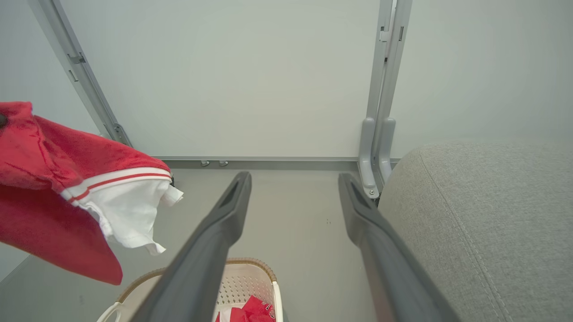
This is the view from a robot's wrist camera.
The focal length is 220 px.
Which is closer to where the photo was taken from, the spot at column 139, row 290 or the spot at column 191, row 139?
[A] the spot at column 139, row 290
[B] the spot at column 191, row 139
A
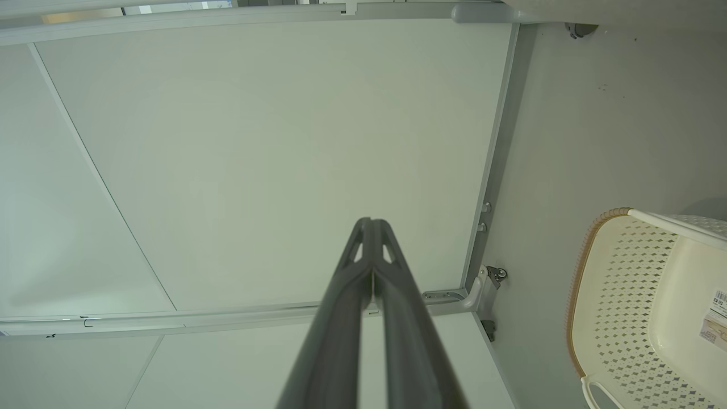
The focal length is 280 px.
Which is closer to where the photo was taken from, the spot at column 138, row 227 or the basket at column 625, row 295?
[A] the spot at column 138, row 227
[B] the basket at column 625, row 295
B
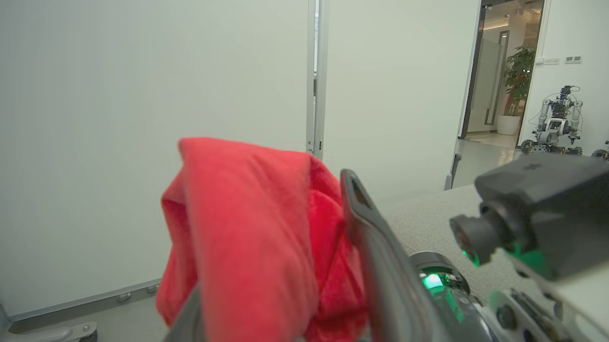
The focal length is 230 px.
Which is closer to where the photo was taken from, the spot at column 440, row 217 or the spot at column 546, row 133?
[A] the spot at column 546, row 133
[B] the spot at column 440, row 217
B
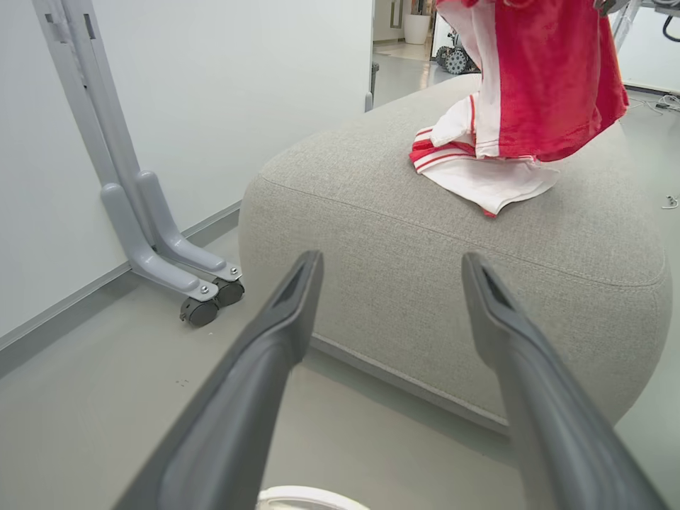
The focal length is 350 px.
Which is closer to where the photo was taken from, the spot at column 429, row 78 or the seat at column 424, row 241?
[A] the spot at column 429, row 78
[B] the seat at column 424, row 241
B
